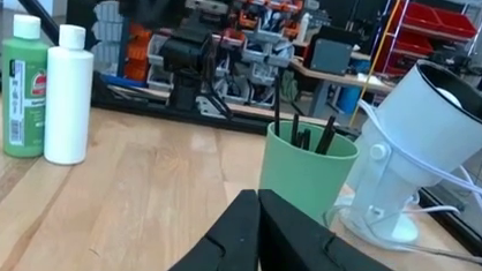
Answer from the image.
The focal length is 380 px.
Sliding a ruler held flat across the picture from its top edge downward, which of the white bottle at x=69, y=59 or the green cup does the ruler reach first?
The white bottle

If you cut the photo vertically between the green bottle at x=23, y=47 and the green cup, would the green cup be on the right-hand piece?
Yes

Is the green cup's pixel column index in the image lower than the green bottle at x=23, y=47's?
No

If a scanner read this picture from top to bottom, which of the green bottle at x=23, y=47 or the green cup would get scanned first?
The green bottle

